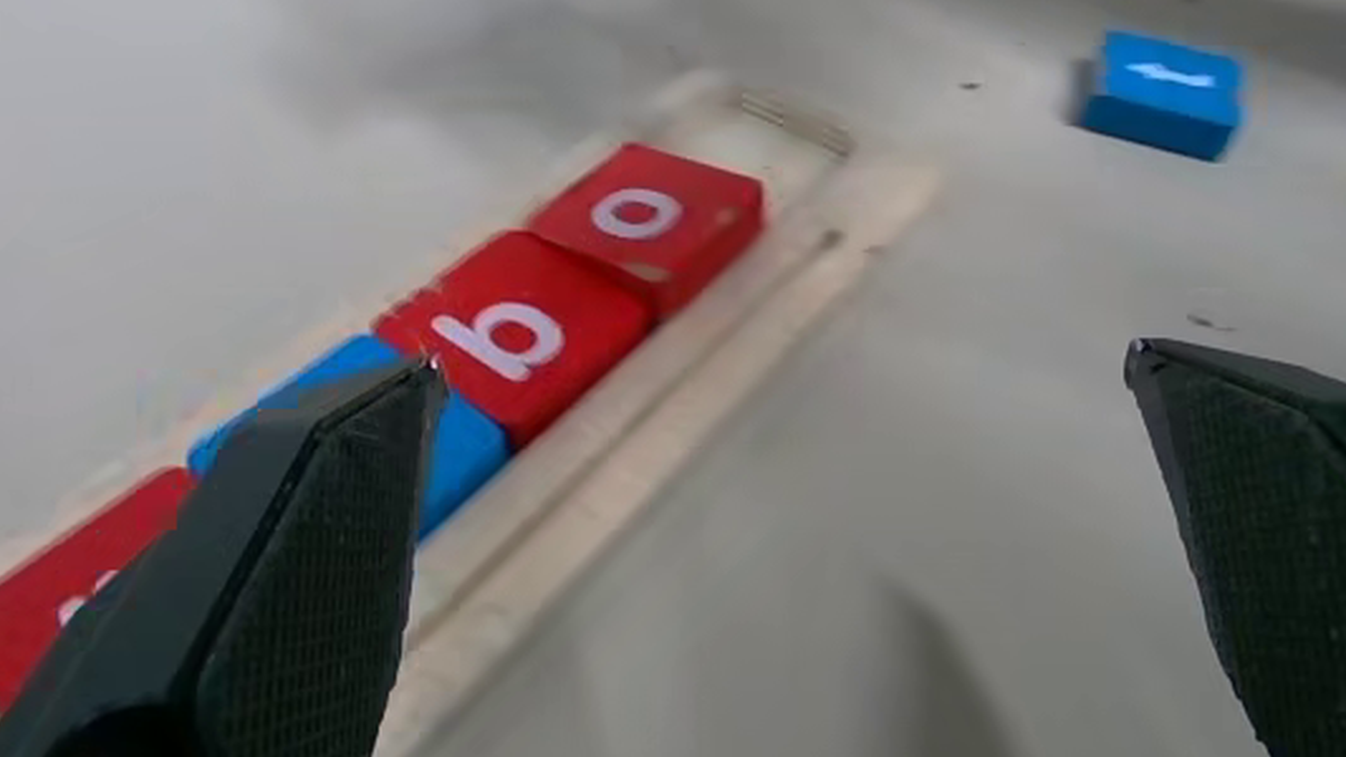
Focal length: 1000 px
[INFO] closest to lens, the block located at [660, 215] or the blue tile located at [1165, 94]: The block
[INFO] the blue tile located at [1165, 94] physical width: 3.1 cm
